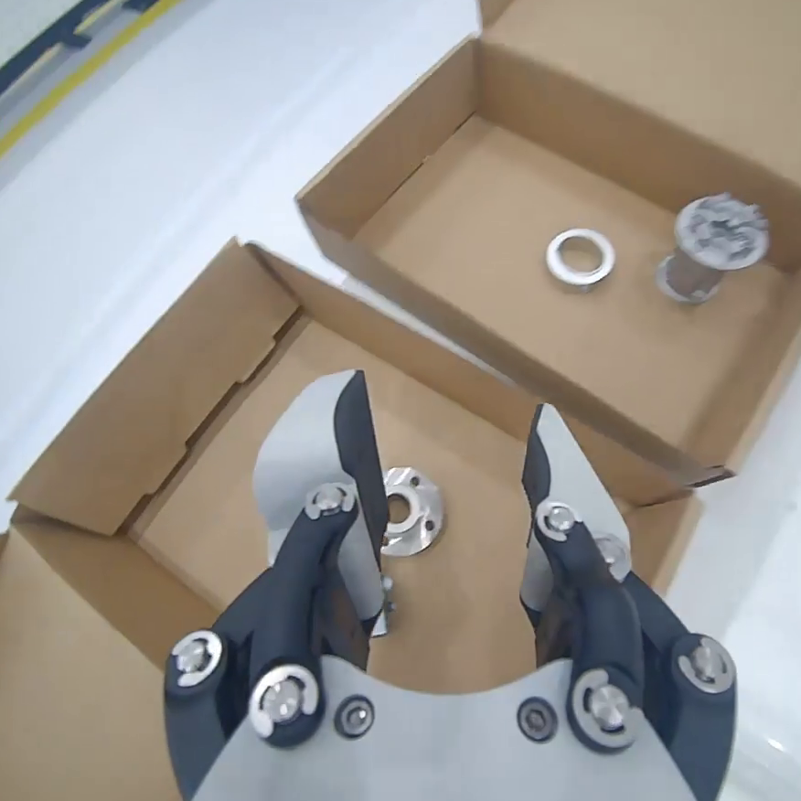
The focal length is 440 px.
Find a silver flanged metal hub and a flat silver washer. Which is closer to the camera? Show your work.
Silver flanged metal hub: pixel (412, 513), depth ≈ 27.6 cm
Flat silver washer: pixel (579, 259), depth ≈ 34.0 cm
Comparison: 27.6 < 34.0
Closer: silver flanged metal hub
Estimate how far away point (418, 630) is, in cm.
27.2
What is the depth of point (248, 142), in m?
0.429
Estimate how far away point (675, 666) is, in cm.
6.9
